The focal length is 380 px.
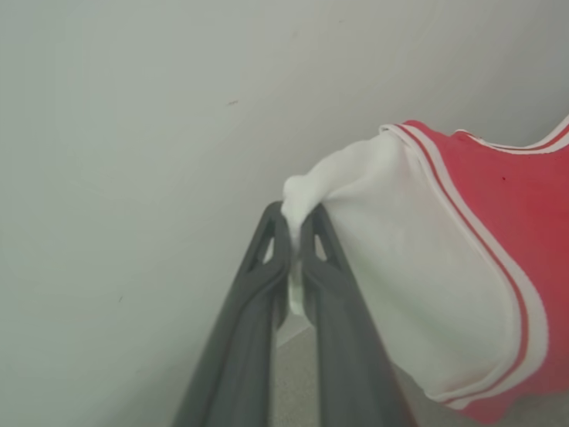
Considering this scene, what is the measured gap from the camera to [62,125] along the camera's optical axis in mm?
327

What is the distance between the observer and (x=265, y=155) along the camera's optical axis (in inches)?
15.21

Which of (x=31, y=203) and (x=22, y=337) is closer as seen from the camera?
(x=31, y=203)

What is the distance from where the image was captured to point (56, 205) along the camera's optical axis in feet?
1.210

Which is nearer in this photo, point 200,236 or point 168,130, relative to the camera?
point 168,130

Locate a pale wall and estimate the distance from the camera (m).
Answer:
(52,111), 0.319 m

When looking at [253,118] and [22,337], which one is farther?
[22,337]

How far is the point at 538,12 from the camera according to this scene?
35.7 centimetres

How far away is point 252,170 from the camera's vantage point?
0.393 m

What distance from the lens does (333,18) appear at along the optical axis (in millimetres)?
322

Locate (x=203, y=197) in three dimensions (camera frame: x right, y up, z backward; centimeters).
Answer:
(-8.3, 1.7, -39.9)

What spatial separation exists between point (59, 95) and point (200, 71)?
0.115 meters

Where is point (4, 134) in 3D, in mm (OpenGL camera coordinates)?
(-233, 66, -322)

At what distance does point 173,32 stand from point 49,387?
1.241 ft

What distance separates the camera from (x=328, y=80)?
1.162 feet

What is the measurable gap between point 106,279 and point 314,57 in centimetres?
32.1

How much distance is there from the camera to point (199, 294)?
1.522 ft

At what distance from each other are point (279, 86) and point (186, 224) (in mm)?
176
